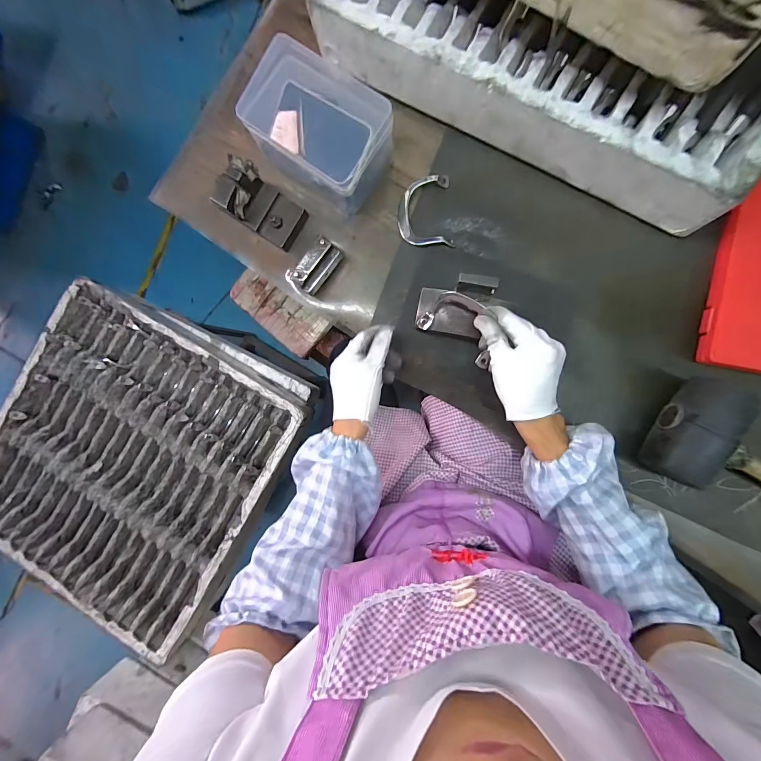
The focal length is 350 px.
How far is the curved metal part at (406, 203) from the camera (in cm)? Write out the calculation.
Opposite edges: (426, 176), (426, 247)
Actual size ≈ 9.7 cm
Size in the image = 247 - 176 = 71 px
Depth = focal length * actual size / size in the image = 350 * 9.7 / 71 = 47.8 cm
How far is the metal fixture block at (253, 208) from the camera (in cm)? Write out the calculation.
Opposite edges: (219, 175), (300, 230)
Actual size ≈ 13.3 cm
Size in the image = sqrt((300 - 219)^2 + (230 - 175)^2) = 98 px
Depth = focal length * actual size / size in the image = 350 * 13.3 / 98 = 47.5 cm
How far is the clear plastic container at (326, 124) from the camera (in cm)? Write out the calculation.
Opposite edges: (248, 82), (385, 169)
Actual size ≈ 21.5 cm
Size in the image = sqrt((385 - 248)^2 + (169 - 82)^2) = 162 px
Depth = focal length * actual size / size in the image = 350 * 21.5 / 162 = 46.5 cm
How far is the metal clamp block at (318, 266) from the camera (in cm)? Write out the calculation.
Opposite edges: (335, 245), (297, 289)
Actual size ≈ 8.0 cm
Size in the image = sqrt((335 - 297)^2 + (289 - 245)^2) = 58 px
Depth = focal length * actual size / size in the image = 350 * 8.0 / 58 = 48.3 cm
